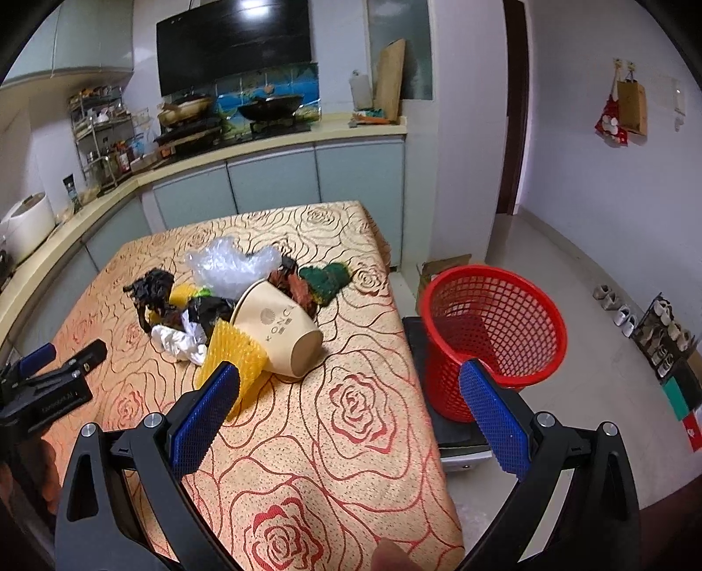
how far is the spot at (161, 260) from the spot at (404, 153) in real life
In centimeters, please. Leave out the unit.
99.9
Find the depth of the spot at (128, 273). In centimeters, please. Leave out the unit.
42.6
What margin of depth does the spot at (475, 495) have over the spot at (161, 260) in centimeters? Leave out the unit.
14.5
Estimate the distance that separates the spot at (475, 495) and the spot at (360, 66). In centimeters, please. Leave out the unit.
202.8
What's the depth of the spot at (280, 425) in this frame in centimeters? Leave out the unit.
21.1
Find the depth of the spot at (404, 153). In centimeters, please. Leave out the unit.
103.9
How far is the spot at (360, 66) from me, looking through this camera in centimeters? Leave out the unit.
116.3
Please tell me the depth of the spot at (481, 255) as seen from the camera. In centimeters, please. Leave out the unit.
114.3
